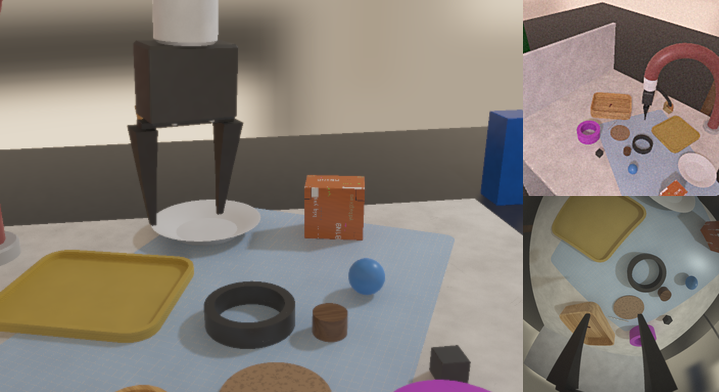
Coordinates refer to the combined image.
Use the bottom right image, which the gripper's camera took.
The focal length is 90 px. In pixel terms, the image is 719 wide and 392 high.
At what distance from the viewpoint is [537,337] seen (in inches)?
13.19

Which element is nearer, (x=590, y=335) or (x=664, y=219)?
(x=664, y=219)

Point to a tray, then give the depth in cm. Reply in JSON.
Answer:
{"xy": [597, 223], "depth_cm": 15.2}

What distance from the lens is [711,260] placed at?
167 mm

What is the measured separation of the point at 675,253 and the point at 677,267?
41 millimetres

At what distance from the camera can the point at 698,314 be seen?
0.987 ft

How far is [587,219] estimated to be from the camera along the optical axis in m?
0.143

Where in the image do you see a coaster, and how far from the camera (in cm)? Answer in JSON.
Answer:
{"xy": [628, 307], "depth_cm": 27.5}

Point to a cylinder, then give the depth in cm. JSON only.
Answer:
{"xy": [664, 294], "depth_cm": 22.1}

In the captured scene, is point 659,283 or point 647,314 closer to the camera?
point 659,283

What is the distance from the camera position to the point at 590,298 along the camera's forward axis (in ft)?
0.879

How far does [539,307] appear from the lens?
1.049ft

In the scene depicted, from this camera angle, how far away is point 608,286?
243 millimetres

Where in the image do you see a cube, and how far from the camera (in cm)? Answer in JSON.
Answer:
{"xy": [667, 320], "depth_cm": 27.8}

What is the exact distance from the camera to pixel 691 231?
139 millimetres

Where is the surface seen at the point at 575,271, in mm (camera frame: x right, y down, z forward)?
(-132, -64, 221)

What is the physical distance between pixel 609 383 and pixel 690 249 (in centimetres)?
73.2

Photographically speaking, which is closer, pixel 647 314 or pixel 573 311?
pixel 573 311

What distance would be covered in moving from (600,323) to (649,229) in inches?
11.66

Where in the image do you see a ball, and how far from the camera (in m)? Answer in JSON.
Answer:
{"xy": [691, 282], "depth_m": 0.184}

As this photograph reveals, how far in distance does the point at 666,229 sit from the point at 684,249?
0.244 feet

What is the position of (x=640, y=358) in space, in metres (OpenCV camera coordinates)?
(0.149, 0.506, 0.534)
